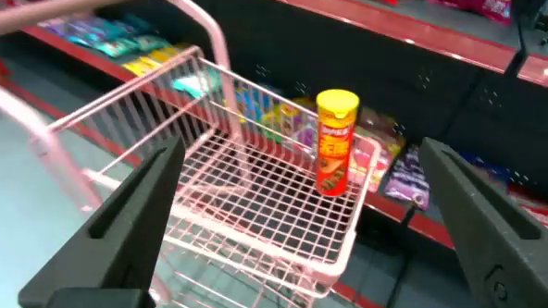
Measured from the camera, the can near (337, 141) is 20.7 in away.
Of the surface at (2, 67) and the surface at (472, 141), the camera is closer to the surface at (472, 141).
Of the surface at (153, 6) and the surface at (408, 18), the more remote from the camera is the surface at (153, 6).
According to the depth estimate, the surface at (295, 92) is 42.8 in from the camera.
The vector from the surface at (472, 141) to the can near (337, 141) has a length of 23.1 in.
